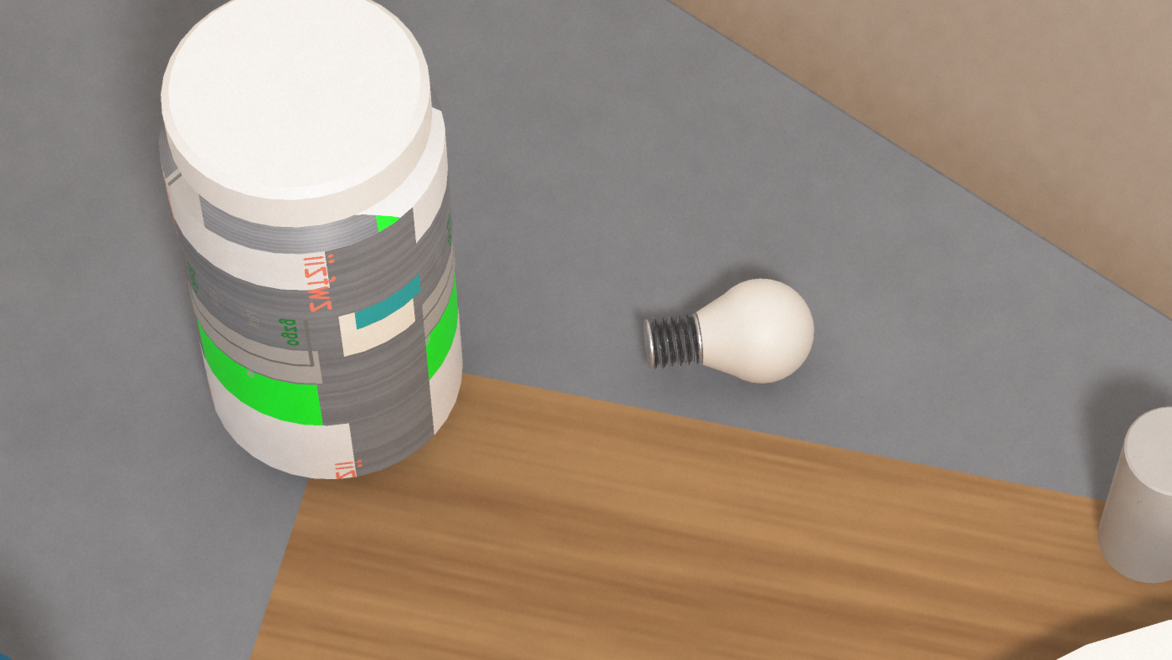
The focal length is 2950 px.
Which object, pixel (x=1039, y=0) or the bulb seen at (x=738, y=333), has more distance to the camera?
It would be pixel (x=1039, y=0).

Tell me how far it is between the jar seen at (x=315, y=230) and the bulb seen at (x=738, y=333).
approx 14.0 centimeters

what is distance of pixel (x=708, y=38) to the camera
The camera is 85.4 centimeters from pixel (x=708, y=38).

